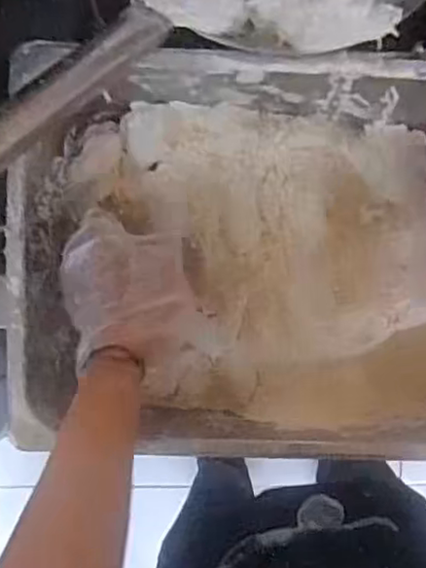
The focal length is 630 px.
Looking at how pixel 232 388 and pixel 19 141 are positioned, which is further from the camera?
pixel 232 388

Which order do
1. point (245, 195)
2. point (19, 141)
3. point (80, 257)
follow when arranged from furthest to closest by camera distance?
point (245, 195) → point (80, 257) → point (19, 141)

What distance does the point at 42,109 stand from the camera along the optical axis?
46.7 centimetres

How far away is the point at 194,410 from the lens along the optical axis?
2.091 feet

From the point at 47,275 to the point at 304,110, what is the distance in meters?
0.28

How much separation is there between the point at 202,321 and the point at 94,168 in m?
0.17

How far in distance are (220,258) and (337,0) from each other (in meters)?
0.23

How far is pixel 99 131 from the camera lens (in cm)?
64.7

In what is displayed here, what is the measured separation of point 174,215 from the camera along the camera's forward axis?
567mm

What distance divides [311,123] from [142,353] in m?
0.27

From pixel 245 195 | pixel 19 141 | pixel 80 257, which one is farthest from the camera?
pixel 245 195

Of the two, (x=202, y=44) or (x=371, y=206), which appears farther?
(x=371, y=206)

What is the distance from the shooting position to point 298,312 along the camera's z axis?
59.9cm

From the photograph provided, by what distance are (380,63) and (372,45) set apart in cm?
1.5

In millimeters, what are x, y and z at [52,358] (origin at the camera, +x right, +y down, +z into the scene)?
(-142, 70, 581)

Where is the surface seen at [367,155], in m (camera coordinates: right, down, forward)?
(0.152, -0.122, 0.635)

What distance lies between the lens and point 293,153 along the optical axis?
605mm

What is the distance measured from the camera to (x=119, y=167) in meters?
0.63

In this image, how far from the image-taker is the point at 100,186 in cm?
62.8

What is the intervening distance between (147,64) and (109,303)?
0.20 metres

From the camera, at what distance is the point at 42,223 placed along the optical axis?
0.58 metres

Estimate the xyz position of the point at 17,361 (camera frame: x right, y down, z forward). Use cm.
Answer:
(-16.0, 6.7, 54.0)

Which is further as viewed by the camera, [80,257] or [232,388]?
[232,388]
